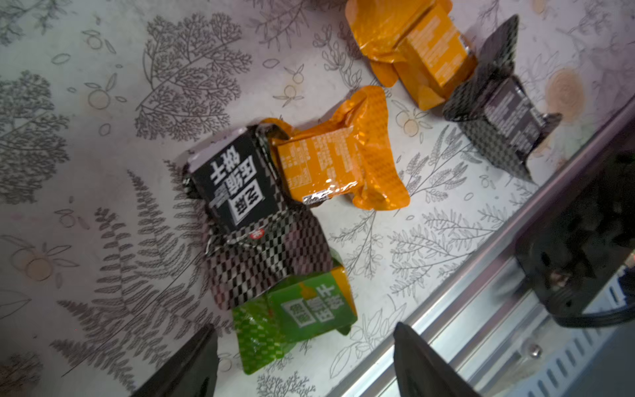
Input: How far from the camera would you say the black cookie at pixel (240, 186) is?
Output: 9.9cm
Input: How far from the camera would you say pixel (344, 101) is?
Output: 12.8cm
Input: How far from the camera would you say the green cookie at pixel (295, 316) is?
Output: 10.5cm
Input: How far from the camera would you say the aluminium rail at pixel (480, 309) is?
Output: 15.1cm
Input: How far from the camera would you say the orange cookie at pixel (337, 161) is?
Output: 11.2cm
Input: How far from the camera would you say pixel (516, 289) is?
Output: 15.7cm
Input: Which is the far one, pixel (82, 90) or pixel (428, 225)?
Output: pixel (428, 225)
